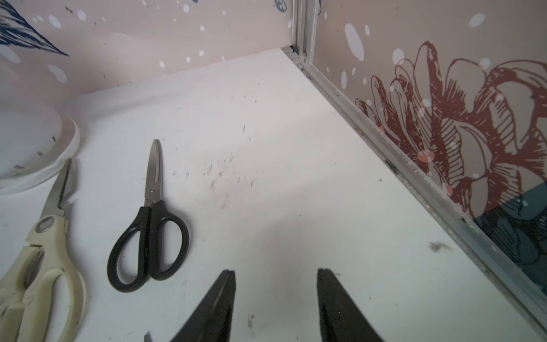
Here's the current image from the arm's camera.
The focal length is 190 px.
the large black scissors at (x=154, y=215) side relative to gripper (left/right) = left
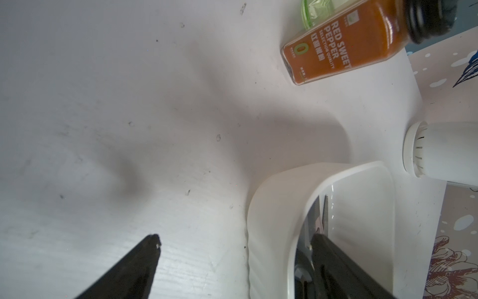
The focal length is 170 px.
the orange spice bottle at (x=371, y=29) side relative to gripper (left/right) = right
